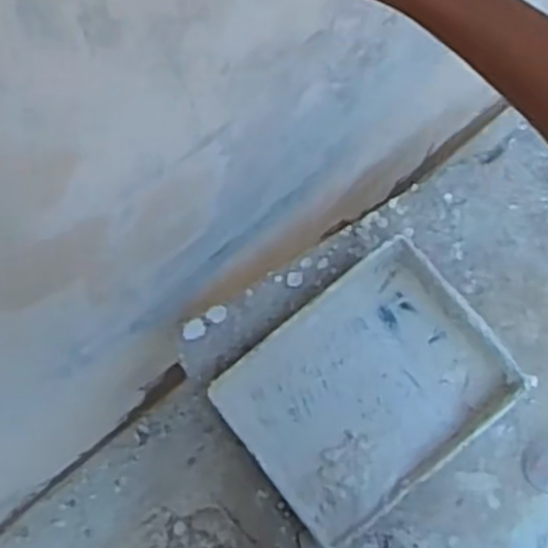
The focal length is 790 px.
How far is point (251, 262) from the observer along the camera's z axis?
1384mm

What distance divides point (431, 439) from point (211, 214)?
443mm

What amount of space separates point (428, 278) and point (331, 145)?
24.5cm

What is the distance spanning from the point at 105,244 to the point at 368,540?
56.3 cm

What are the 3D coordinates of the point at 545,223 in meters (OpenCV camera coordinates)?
(0.420, -0.077, 1.202)

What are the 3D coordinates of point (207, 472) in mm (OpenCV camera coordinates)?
(-138, 408, 1665)

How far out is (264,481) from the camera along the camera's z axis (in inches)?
43.51

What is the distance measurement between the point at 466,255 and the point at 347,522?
424 mm

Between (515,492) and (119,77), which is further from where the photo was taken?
(515,492)

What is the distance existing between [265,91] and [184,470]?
1009 millimetres

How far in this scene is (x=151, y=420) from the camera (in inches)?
66.27

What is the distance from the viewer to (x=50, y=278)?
0.90 meters

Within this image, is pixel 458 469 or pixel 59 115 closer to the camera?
pixel 59 115

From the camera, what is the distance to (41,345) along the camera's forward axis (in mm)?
1032

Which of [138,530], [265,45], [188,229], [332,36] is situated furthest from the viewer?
[138,530]

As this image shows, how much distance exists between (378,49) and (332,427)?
52.2 centimetres

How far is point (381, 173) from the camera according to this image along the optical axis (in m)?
1.52

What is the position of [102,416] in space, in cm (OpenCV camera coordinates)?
(-31.3, 25.9, 147.6)

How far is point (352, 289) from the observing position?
1.16 m

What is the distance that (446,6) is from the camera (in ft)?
1.48

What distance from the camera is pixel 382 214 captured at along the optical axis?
120.8cm

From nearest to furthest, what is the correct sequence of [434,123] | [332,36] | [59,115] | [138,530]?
[59,115] < [332,36] < [434,123] < [138,530]

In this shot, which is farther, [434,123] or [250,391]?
[434,123]
